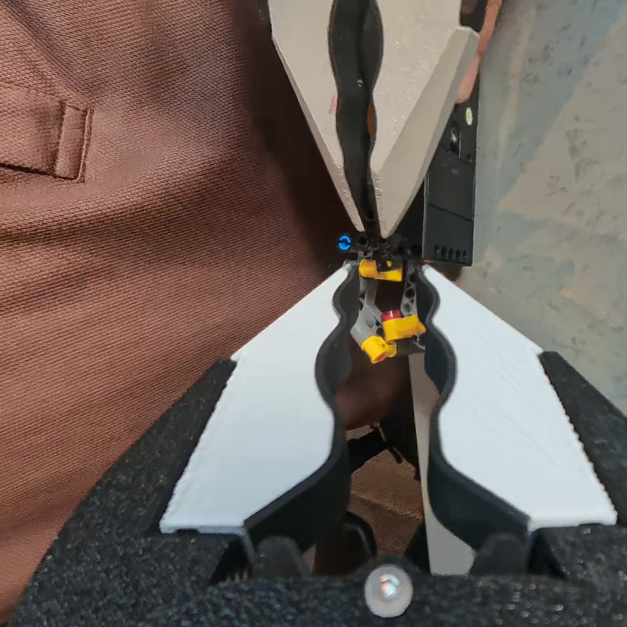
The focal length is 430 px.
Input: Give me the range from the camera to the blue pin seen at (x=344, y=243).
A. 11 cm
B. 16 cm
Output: B
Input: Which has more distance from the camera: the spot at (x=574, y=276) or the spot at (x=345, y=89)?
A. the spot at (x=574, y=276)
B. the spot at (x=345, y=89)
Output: A
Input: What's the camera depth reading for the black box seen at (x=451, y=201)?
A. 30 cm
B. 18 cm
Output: B
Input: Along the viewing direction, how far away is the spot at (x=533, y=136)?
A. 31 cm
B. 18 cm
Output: B
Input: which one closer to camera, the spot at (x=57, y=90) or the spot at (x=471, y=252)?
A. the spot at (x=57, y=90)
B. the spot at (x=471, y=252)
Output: A
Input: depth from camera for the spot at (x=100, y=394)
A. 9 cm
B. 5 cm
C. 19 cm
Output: C
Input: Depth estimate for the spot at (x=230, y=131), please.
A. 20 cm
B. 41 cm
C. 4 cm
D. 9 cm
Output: A
